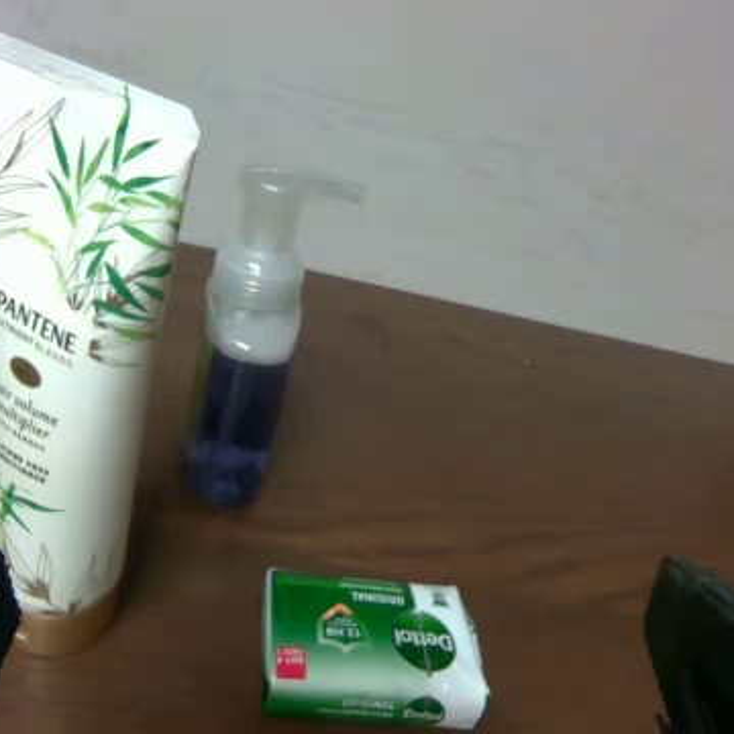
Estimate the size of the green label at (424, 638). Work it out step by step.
Actual size ~ 2.3 cm
Opposite edges: (424, 612), (424, 669)
Apparent size = 669 - 612 = 57 px
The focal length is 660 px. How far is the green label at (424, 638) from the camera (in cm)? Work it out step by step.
Distance from the camera = focal length * actual size / apparent size = 660 * 2.3 / 57 = 26.6 cm
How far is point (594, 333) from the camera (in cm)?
65.5
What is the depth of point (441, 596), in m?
0.287
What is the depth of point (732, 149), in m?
0.560
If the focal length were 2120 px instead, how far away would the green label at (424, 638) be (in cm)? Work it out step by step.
Distance from the camera = focal length * actual size / apparent size = 2120 * 2.3 / 57 = 85.5 cm
